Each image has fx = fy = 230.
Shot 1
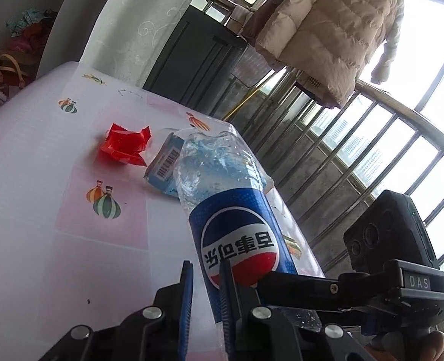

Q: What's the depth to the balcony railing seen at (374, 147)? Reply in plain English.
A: The distance between the lens and the balcony railing seen at (374, 147) is 0.948 m.
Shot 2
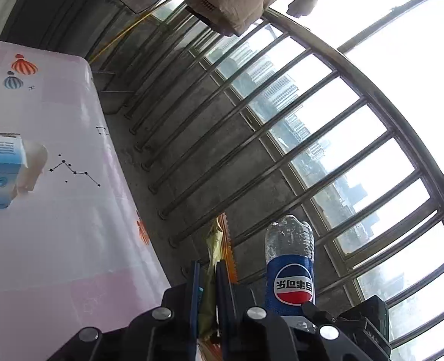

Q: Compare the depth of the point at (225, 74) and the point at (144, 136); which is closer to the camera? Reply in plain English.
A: Comparing how far the point at (225, 74) and the point at (144, 136) are from the camera, the nearer is the point at (225, 74).
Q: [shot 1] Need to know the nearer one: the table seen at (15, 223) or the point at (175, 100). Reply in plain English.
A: Comparing the table seen at (15, 223) and the point at (175, 100), the smaller distance from the camera belongs to the table seen at (15, 223).
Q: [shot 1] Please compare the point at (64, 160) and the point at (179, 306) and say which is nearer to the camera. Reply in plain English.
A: Looking at the point at (64, 160) and the point at (179, 306), what sits nearer the lens is the point at (179, 306).
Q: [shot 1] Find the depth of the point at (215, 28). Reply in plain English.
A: The range from the camera to the point at (215, 28) is 0.882 m.
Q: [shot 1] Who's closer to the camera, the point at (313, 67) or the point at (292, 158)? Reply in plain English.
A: Between the point at (313, 67) and the point at (292, 158), the one more in the foreground is the point at (313, 67).
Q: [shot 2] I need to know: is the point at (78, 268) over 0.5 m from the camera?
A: No
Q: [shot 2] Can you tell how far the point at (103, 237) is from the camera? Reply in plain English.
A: The z-distance from the camera to the point at (103, 237) is 0.255 m.
